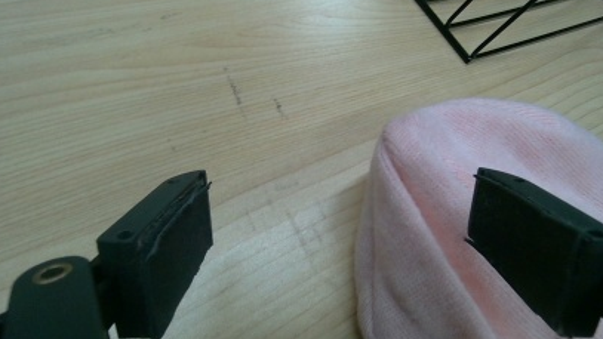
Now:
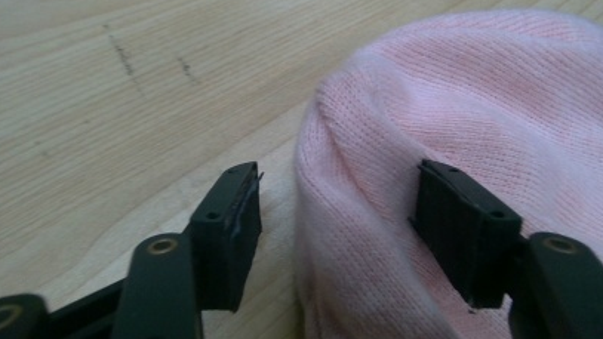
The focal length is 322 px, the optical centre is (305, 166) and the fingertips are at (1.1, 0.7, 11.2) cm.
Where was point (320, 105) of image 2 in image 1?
[386, 141]
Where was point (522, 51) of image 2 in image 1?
[526, 127]
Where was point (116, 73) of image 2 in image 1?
[229, 101]
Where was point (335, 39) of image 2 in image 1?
[385, 105]
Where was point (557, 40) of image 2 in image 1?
[548, 126]
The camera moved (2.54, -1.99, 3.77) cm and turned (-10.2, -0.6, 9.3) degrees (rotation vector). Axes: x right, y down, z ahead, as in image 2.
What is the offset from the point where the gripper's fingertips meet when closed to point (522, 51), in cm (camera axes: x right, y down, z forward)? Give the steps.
In image 1: (526, 127)
Lens distortion: small, but the point shifts too little to triangulate reliably
Depth ≈ 11.0 cm
Right of the camera = (x - centre x) * depth / focal length = (522 - 305) * 11.0 / 322 = 7.4 cm
Down from the camera = (y - centre y) * depth / focal length = (51 - 166) * 11.0 / 322 = -3.9 cm
From the fingertips = (right, down, depth) - fingertips = (7.4, -3.9, 11.0) - (1.1, 0.7, 11.2) = (6.3, -4.6, -0.2) cm
Would the fingertips close on that exact spot? no
